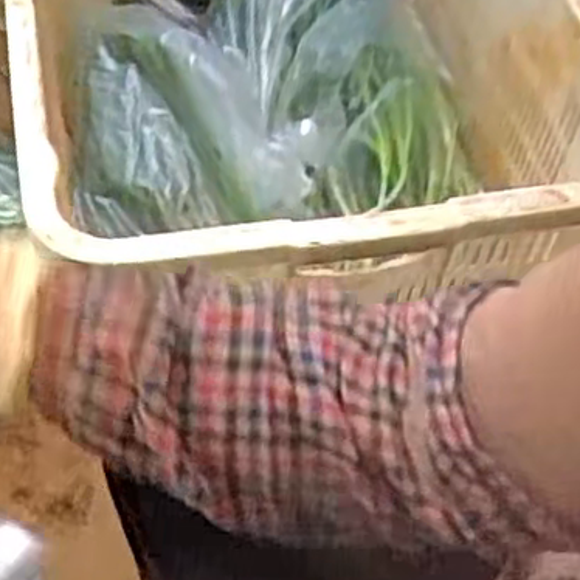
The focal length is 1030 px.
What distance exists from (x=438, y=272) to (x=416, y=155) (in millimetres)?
173

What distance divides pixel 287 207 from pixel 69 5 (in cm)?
42.9

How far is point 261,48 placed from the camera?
97.6 cm

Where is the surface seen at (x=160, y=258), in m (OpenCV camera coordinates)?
(-0.086, -0.021, 0.678)

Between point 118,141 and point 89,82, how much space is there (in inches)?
3.34

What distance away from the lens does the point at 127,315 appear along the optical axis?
1.264ft

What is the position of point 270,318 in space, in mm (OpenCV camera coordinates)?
(-8, 11, 407)

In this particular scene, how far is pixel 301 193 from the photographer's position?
900mm

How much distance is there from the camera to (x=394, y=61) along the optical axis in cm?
90.5

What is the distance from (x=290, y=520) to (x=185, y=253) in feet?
0.995

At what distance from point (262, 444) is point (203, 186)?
0.511m

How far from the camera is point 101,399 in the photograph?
1.296 ft

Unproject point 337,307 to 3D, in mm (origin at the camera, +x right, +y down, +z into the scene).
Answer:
(18, 7, 415)

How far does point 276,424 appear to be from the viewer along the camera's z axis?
39.7 cm

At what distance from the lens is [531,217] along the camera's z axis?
73.3 cm

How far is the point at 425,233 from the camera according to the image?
71.6cm

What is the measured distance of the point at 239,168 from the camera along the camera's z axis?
88.0 centimetres

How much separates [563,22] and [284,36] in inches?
10.16
